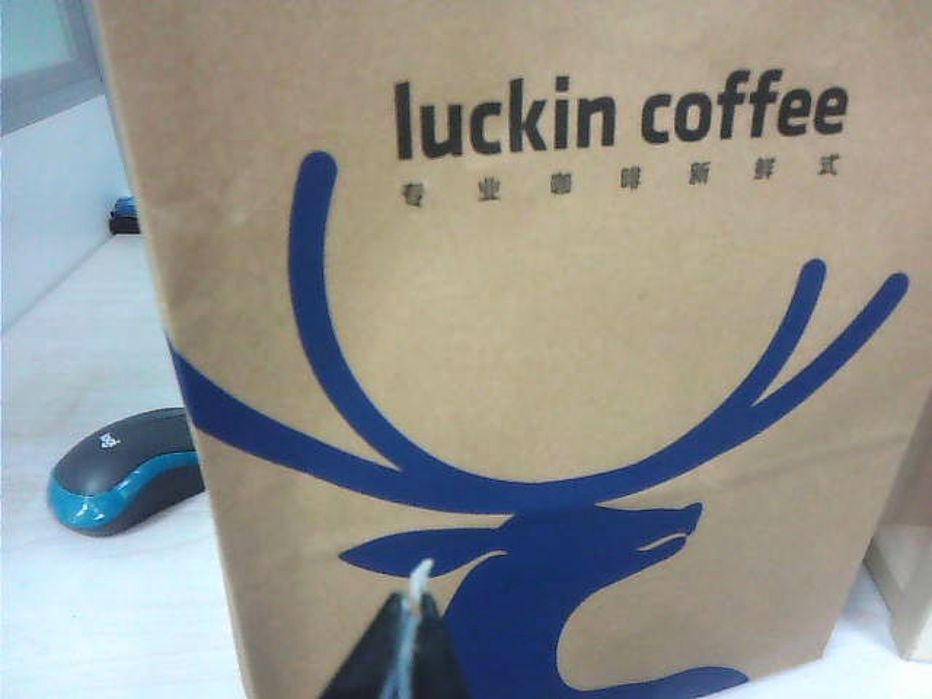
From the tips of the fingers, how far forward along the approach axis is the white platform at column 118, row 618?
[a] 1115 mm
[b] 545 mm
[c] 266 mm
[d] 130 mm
d
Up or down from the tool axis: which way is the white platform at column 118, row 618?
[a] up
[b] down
b
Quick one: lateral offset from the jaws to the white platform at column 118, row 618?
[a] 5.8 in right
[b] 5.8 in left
b
